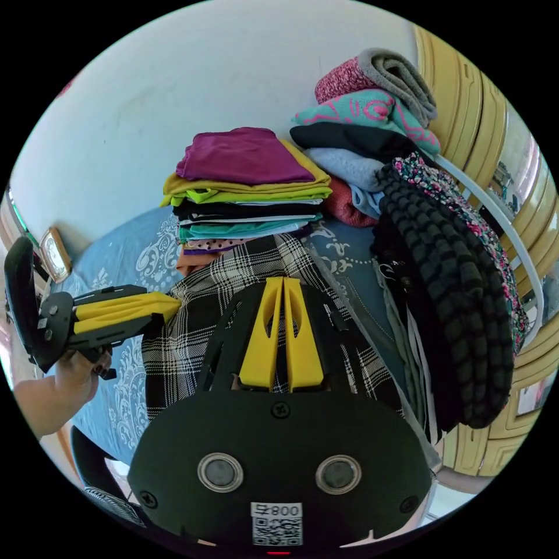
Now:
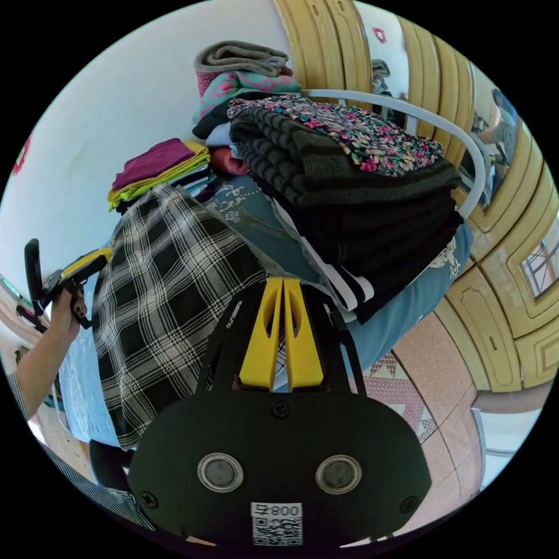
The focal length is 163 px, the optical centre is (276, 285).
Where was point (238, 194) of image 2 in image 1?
[343, 255]
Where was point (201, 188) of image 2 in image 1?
[300, 225]
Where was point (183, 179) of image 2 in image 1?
[285, 205]
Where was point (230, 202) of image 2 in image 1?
[334, 264]
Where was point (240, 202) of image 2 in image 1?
[347, 270]
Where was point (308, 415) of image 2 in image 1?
on the gripper
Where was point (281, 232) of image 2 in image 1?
[390, 340]
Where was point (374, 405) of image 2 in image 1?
on the gripper
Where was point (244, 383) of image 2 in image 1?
on the gripper
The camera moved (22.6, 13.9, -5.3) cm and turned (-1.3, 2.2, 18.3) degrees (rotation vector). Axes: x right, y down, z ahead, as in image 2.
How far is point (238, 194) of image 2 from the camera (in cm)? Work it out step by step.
Match in image 1: (343, 255)
Lens distortion: too large to triangulate
Depth by eye ≈ 42.5 cm
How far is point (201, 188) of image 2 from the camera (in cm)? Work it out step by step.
Match in image 1: (300, 225)
Lens distortion: too large to triangulate
Depth by eye ≈ 42.0 cm
